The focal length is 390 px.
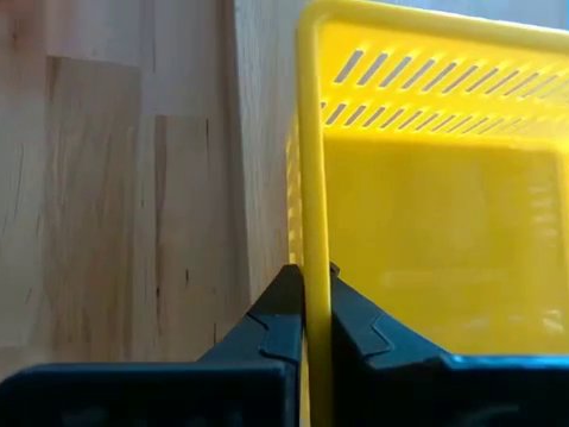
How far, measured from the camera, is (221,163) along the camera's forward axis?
0.19 metres

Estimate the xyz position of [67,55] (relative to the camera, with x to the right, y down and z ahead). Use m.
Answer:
(-0.093, -0.067, 0.159)

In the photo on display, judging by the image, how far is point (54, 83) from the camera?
0.514 ft

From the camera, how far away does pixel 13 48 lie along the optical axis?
15.1cm

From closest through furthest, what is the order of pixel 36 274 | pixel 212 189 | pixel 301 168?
pixel 301 168
pixel 36 274
pixel 212 189

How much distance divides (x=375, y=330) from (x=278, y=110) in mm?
153

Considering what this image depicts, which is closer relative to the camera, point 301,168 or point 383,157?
point 301,168

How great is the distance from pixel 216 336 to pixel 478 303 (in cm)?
12.5

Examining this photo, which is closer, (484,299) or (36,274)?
(36,274)

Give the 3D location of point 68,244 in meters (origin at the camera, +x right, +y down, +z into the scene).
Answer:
(-0.091, 0.013, 0.157)

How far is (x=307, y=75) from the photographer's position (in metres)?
0.09

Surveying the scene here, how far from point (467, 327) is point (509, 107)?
0.328 ft

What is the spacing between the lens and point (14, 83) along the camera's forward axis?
5.94 inches

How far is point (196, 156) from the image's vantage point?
0.596 feet

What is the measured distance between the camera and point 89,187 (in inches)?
6.34

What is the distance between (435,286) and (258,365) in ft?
0.54

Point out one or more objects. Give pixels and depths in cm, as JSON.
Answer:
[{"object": "yellow basket", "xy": [440, 189], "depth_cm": 18.7}]

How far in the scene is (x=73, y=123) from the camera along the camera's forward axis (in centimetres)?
15.9
